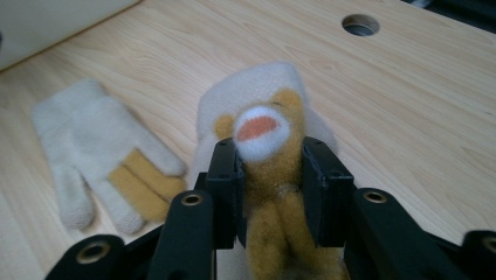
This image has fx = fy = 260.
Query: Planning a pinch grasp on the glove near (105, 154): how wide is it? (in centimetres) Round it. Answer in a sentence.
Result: Edge to edge, the glove near (105, 154) spans 10 centimetres.
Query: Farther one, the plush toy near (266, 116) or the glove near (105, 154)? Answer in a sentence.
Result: Checking the plush toy near (266, 116) against the glove near (105, 154), the farther from the camera turns out to be the glove.
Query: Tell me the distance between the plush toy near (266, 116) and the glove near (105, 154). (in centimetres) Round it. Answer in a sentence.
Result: The glove near (105, 154) lies at a distance from the plush toy near (266, 116) of about 20 centimetres.
